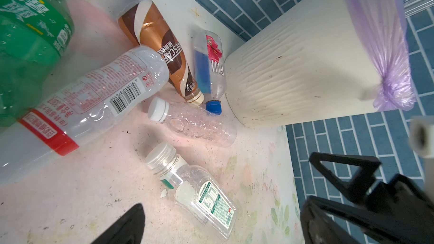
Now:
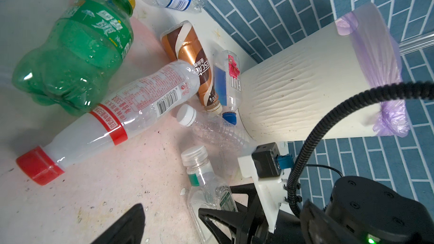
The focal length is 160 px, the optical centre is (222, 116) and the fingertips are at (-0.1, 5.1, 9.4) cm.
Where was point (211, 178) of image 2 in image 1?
[189, 172]
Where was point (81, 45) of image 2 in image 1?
out of view
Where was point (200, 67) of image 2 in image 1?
[169, 52]
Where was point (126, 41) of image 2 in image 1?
[59, 27]
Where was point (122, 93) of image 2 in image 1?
[61, 92]
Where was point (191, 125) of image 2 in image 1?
[165, 120]
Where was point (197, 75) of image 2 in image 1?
[165, 62]
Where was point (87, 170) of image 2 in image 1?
[35, 187]
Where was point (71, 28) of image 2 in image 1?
out of view
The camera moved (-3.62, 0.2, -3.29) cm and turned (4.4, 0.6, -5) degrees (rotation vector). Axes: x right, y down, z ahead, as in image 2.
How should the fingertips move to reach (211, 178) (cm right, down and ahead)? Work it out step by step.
In image 1: (189, 172)
Lens distortion: small
With the camera's turn undone = (189, 172) rotated by (-4.4, -0.6, 5) degrees = (181, 183)
Parallax in x = 181 - 211 = -30 px
Pixels from centre = 181 - 222 = -41 px
Depth = (focal length * move right - pixels from centre * move ahead) / parallax = (160 * (-3.62) - (-41) * (-3.29)) / (-30) = (-579.2 - 134.89) / (-30) = -714.09 / (-30) = 23.8 cm
Right of the camera ~ -1.6 cm
Down from the camera ~ 8.5 cm
Offset = (right, down, depth) - fingertips = (-1.6, 8.5, 23.8) - (-0.1, 5.1, 9.4) = (-1.5, 3.4, 14.4) cm
Between the fingers? no
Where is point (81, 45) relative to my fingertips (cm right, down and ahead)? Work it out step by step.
In image 1: out of view, so can't triangulate
Depth ~ 14.9 cm
Right of the camera ~ -13.1 cm
Down from the camera ~ -6.3 cm
Offset = (right, down, depth) - fingertips = (-13.1, -6.3, 14.9) - (-0.1, 5.1, 9.4) = (-13.0, -11.4, 5.5) cm
Between the fingers? no
